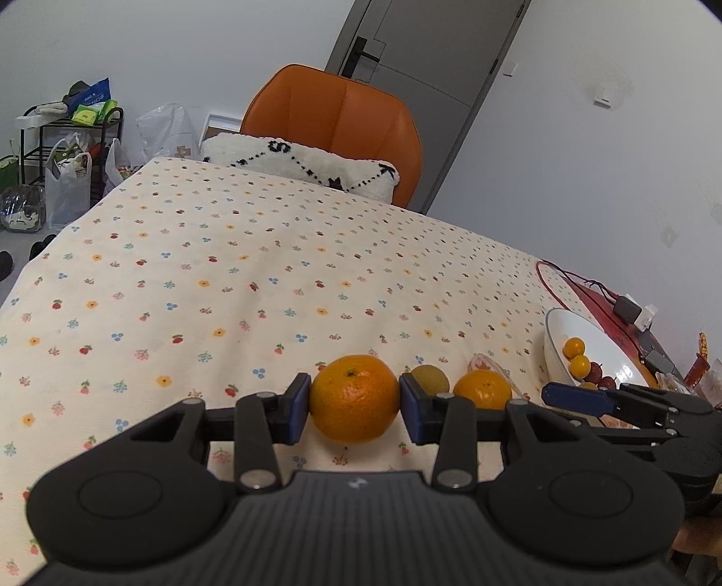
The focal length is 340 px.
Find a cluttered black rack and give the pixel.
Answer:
(77, 121)

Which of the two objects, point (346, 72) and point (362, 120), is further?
point (346, 72)

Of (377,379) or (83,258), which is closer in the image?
(377,379)

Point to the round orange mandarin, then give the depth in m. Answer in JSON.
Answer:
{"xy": [354, 398], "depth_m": 0.130}

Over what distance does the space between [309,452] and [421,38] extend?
1.887 meters

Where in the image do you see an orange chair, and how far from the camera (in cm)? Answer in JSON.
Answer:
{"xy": [339, 122], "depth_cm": 79.0}

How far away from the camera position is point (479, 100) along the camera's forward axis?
158.9 centimetres

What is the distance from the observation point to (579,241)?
1.011 meters

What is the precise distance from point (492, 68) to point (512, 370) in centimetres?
194.0

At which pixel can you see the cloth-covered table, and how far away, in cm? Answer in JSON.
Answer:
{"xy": [226, 280], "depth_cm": 22.6}

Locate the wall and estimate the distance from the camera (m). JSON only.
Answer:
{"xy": [587, 158], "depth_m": 0.971}

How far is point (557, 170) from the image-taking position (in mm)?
1114

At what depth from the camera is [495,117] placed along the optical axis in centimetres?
148.3

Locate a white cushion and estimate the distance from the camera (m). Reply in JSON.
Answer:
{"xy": [307, 167], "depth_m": 0.686}

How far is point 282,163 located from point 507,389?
62.4 centimetres

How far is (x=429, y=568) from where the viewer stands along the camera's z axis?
0.123 ft

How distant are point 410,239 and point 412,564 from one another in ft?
1.285

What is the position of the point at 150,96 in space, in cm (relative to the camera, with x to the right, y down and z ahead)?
(-105.6, -105.0, 123.9)

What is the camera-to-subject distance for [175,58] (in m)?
1.150

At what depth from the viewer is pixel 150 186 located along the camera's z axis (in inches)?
11.26

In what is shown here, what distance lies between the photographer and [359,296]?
27.3 centimetres

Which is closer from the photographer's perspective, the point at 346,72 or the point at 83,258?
the point at 83,258

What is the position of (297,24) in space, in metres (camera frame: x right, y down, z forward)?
(-0.287, -1.342, 1.191)
